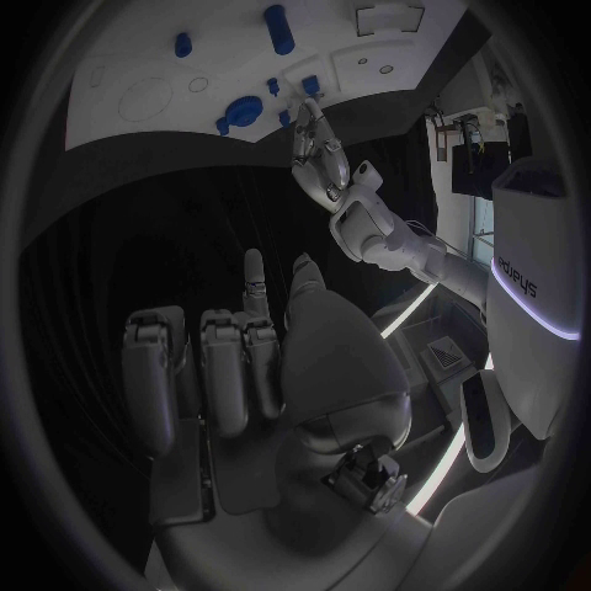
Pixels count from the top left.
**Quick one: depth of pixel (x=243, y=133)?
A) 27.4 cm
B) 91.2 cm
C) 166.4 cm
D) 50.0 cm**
A

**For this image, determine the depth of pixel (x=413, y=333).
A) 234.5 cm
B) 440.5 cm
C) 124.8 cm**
A

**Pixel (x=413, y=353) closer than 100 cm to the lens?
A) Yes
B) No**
B

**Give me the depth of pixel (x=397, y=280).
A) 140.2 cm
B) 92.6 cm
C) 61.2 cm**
A

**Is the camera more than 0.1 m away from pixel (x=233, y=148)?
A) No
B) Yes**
B

